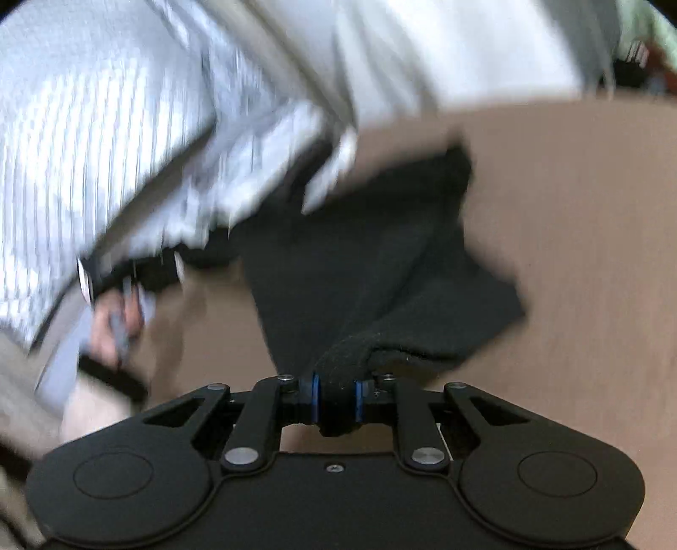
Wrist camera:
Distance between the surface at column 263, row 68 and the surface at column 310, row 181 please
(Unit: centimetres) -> Best guess: 96.8 centimetres.
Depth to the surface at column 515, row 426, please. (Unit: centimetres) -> About 6.1 centimetres from the camera.
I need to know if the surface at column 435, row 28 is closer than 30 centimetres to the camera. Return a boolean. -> false
